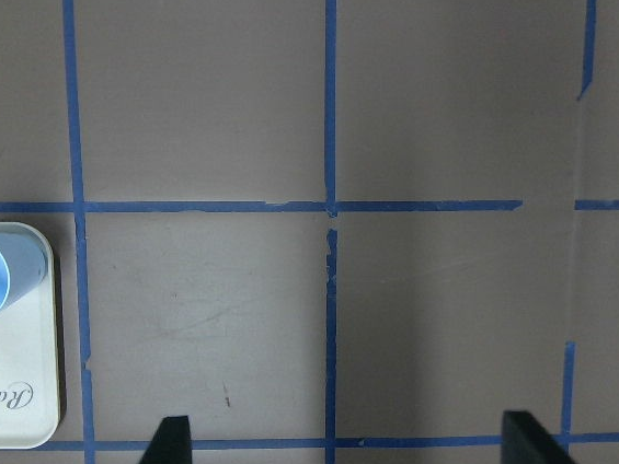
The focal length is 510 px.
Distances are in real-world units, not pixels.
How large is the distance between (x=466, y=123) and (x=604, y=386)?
0.995ft

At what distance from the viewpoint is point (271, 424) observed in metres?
0.506

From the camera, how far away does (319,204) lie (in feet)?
1.600

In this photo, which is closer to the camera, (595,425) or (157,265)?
(157,265)

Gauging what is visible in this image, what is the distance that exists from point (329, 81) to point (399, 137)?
84 mm

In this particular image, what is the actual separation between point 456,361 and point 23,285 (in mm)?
406

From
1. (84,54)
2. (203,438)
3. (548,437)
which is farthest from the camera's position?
(203,438)

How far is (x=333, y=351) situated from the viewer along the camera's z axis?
19.75 inches

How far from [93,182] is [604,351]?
1.736 ft

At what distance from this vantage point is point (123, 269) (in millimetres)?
487

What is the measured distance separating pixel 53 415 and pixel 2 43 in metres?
0.356

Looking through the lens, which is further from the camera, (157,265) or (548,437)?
(157,265)

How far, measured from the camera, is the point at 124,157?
1.565 ft

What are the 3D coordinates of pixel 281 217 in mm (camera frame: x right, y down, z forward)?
(-27, -14, 487)

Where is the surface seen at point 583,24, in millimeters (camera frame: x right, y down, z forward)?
(257, -195, 481)

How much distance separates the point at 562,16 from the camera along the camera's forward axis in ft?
1.575

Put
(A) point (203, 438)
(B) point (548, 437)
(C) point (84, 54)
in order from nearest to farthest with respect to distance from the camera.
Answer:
1. (B) point (548, 437)
2. (C) point (84, 54)
3. (A) point (203, 438)

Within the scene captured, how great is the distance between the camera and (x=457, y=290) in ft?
1.641

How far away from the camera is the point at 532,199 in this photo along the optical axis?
0.495 m

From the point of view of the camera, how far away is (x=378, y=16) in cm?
47.4

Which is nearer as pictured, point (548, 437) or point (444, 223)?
point (548, 437)

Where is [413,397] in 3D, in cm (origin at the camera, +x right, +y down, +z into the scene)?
(10.5, 16.7, 50.9)

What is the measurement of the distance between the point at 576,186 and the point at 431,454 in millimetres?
304
